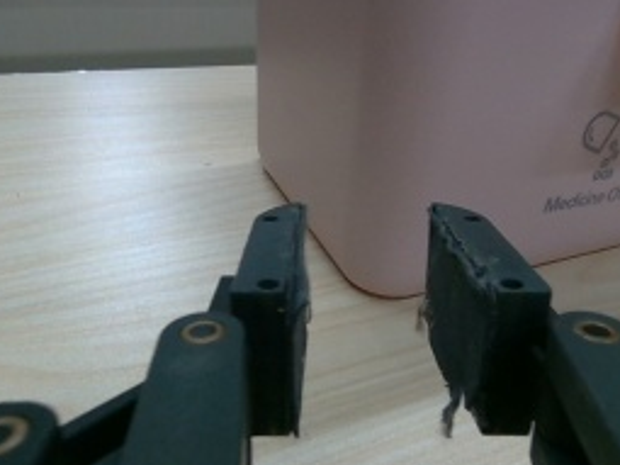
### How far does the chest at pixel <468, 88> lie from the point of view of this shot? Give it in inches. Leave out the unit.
6.3

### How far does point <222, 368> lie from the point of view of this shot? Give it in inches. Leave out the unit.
2.4

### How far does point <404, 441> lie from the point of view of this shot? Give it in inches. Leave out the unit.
6.0

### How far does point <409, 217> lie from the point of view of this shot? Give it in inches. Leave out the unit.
7.2

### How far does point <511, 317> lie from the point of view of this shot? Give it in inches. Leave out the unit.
2.9

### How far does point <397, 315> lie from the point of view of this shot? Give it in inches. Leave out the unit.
7.9

